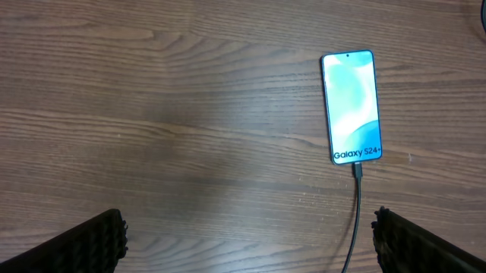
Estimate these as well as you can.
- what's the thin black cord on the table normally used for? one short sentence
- It's normally used to charge a device or transfer data.
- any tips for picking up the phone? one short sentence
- Grip it gently by its long edges and watch the cable at its end.
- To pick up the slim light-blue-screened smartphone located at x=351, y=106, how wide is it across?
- I'd put it at 0.073m.
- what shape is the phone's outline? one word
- Rectangular
